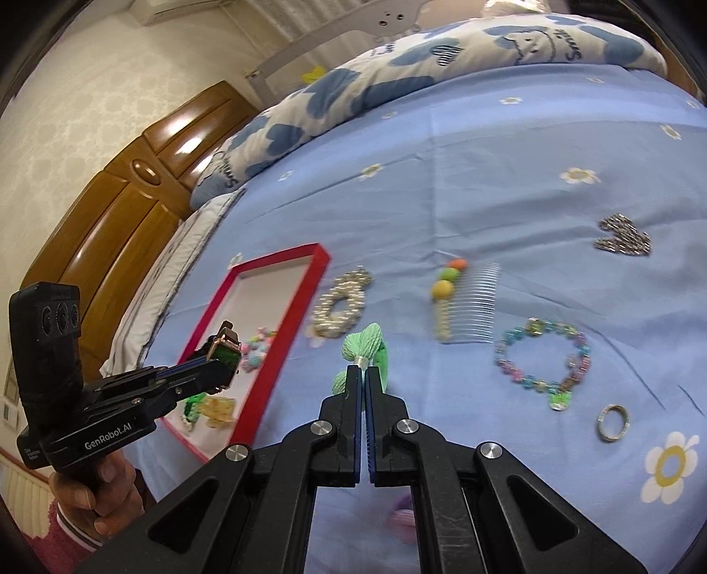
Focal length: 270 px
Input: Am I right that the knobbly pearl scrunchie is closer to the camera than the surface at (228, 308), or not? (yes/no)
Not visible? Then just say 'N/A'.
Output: yes
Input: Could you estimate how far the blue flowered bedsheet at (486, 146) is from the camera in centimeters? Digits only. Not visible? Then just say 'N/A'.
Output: 31.8
